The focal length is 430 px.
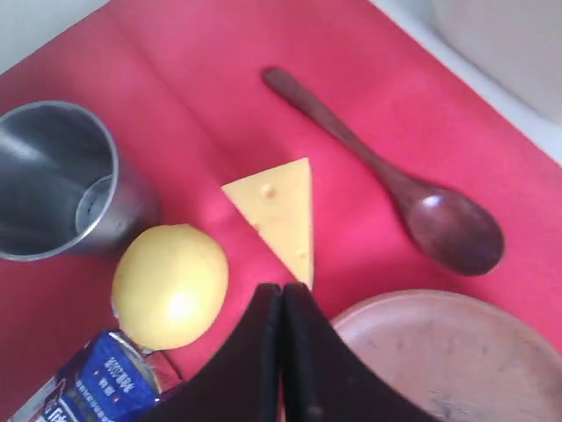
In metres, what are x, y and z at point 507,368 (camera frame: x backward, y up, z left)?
(-0.216, -0.086, -0.113)

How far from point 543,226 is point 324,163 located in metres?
0.127

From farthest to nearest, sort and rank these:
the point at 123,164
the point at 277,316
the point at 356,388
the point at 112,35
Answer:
the point at 112,35 > the point at 123,164 > the point at 277,316 > the point at 356,388

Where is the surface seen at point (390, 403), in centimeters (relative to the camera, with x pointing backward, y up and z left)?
(-6.5, -3.1, -1.7)

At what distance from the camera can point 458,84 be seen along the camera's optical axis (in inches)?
10.62

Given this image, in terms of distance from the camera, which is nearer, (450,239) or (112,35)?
(450,239)

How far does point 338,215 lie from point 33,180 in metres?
0.174

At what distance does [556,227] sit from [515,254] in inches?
1.11

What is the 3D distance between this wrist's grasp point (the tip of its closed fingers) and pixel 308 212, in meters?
0.114

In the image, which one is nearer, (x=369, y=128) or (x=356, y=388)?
(x=356, y=388)

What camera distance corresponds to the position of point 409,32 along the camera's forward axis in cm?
28.8

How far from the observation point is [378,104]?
273mm

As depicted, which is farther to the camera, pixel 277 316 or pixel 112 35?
pixel 112 35

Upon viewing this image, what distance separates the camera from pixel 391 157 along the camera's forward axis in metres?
0.263

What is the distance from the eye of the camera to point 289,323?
94 millimetres

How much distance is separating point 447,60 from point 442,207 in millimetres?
99

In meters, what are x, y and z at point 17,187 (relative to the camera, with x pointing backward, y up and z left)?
(-0.235, 0.003, 0.141)

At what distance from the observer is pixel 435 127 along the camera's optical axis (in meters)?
0.265

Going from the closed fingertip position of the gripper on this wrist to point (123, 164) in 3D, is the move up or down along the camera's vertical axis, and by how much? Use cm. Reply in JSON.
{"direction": "up", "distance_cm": 4.6}

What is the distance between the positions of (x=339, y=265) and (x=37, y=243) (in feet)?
0.539

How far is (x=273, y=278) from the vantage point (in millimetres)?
251

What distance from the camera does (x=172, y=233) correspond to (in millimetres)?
222

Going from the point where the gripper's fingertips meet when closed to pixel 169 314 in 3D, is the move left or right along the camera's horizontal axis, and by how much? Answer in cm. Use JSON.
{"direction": "left", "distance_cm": 5.2}

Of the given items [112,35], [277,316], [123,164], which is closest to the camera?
[277,316]

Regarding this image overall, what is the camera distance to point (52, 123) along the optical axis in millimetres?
228

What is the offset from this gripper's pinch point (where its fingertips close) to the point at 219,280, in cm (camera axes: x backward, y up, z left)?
(-10.3, -1.2, 3.1)
